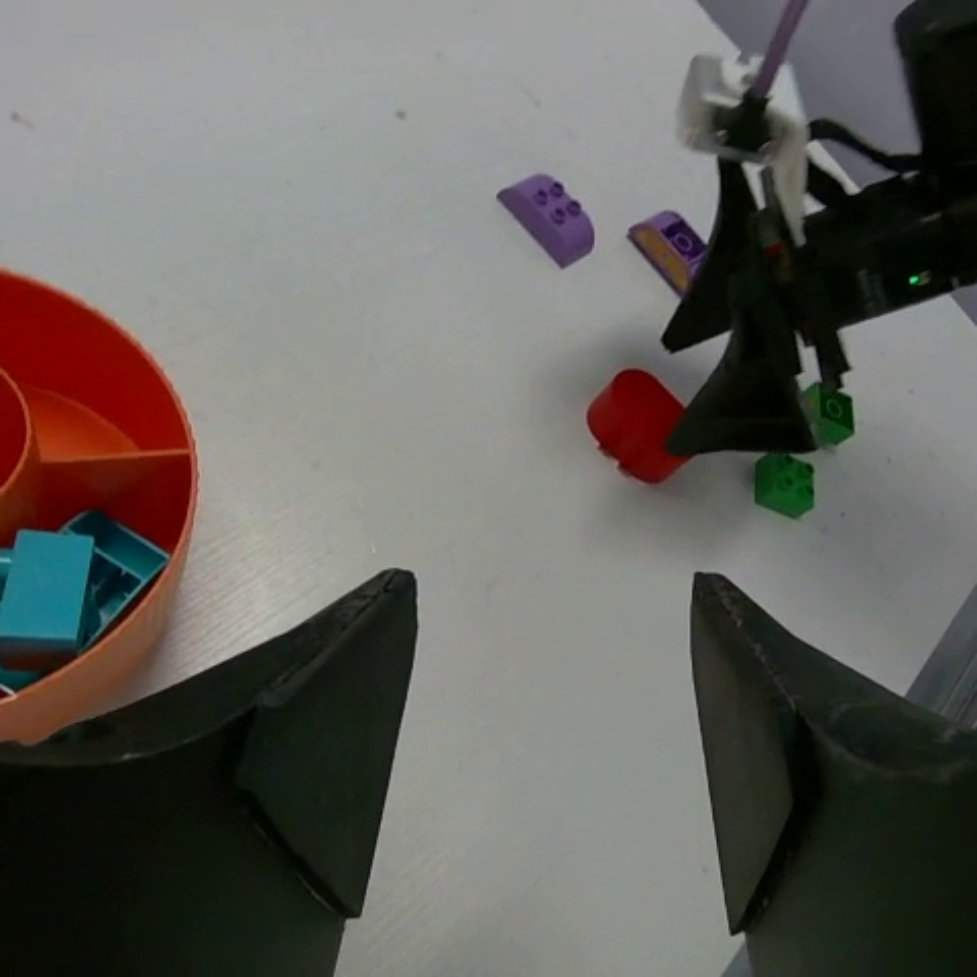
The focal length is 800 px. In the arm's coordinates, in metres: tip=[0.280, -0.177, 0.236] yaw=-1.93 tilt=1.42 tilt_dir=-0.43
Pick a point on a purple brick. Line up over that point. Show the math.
Purple brick: pixel (550, 214)
Going straight down, the gripper lands at: (323, 782)
Gap right in the image ≈ 0.077 m
Gap up in the image ≈ 0.340 m
Image right, in the arm's axes = (cos(yaw), sin(yaw)) = (cos(-1.93), sin(-1.93)) = (-0.352, -0.936)
Image up, in the arm's axes = (-sin(yaw), cos(yaw)) = (0.936, -0.352)
Move = gap right × image right + gap up × image up = 0.077 × (-0.352, -0.936) + 0.340 × (0.936, -0.352) = (0.291, -0.192) m
Target = tip + move = (0.280, -0.177) + (0.291, -0.192) = (0.571, -0.369) m
Distance to move = √(0.291² + (-0.192)²) = 0.349 m
Already lined up (within 0.02 m)? 0.349 ≥ 0.02, so no
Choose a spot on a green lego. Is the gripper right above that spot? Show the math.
Green lego: pixel (786, 479)
Going straight down, the gripper lands at: (323, 782)
Gap right in the image ≈ 0.243 m
Gap up in the image ≈ 0.196 m
Image right, in the arm's axes = (cos(yaw), sin(yaw)) = (cos(-1.93), sin(-1.93)) = (-0.352, -0.936)
Image up, in the arm's axes = (-sin(yaw), cos(yaw)) = (0.936, -0.352)
Move = gap right × image right + gap up × image up = 0.243 × (-0.352, -0.936) + 0.196 × (0.936, -0.352) = (0.098, -0.296) m
Target = tip + move = (0.280, -0.177) + (0.098, -0.296) = (0.378, -0.473) m
Distance to move = √(0.098² + (-0.296)²) = 0.312 m
Lined up (within 0.02 m)? 0.312 ≥ 0.02, so no
